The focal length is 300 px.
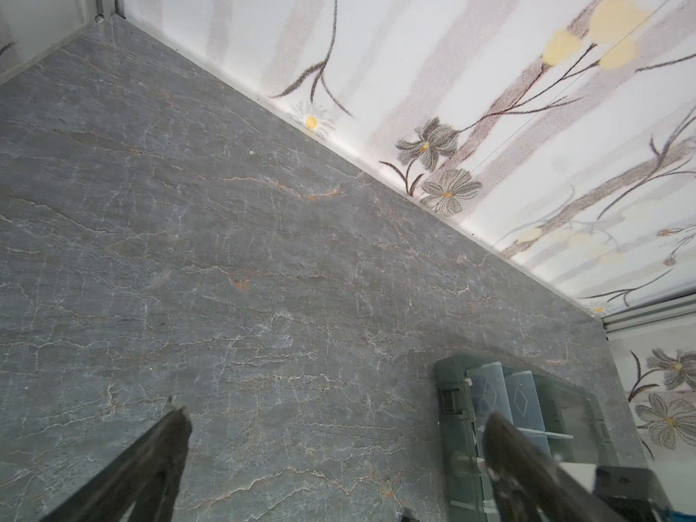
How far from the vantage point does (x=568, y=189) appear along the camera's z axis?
54.0 cm

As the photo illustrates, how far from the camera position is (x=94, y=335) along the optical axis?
22.8 cm

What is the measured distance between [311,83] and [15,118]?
1.120ft

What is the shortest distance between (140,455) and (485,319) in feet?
1.70

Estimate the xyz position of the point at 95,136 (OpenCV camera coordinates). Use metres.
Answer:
(-0.261, -0.121, 0.289)

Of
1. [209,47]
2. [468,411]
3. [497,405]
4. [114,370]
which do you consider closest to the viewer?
[114,370]

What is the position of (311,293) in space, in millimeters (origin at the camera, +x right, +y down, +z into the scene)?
(-45, 36, 351)

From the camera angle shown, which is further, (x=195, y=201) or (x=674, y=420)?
(x=674, y=420)

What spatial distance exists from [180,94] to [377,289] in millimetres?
352

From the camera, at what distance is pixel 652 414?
0.67 m

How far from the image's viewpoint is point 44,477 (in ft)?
0.61

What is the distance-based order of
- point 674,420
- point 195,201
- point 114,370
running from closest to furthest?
1. point 114,370
2. point 195,201
3. point 674,420

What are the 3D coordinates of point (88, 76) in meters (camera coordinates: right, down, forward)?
(-0.290, -0.192, 0.310)

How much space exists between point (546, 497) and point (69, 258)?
1.094 ft

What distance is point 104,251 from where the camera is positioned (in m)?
0.26

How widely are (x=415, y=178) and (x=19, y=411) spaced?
1.828 feet

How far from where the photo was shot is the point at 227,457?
0.802 ft

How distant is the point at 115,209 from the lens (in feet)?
0.90

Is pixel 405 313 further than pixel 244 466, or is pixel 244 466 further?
pixel 405 313

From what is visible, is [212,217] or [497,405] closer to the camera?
[212,217]

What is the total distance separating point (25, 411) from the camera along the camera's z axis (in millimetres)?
193

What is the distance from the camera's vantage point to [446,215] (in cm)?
60.4

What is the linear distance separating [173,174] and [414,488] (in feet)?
1.36
